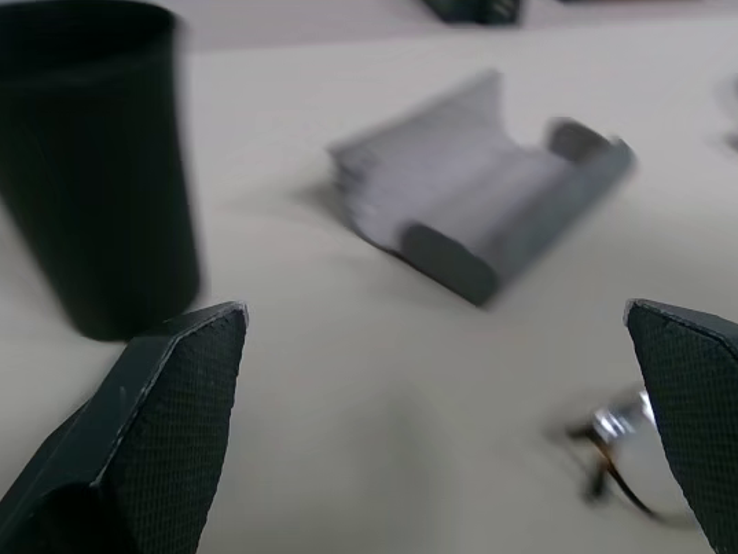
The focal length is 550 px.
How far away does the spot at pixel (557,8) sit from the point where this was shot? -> around 0.646 m
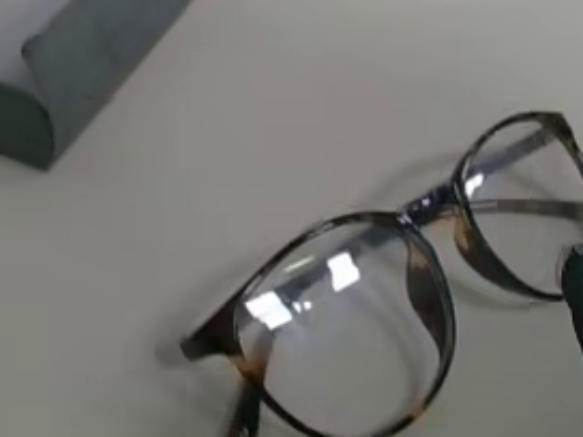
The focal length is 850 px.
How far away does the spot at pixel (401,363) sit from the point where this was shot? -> around 0.196 m
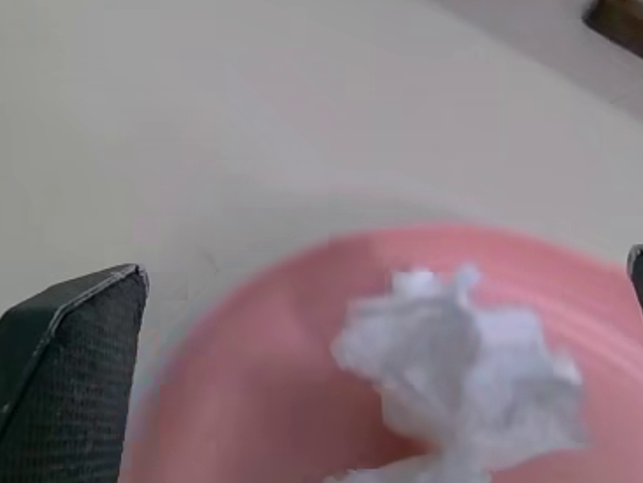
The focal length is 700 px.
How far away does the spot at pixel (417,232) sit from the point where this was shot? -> around 0.215 m
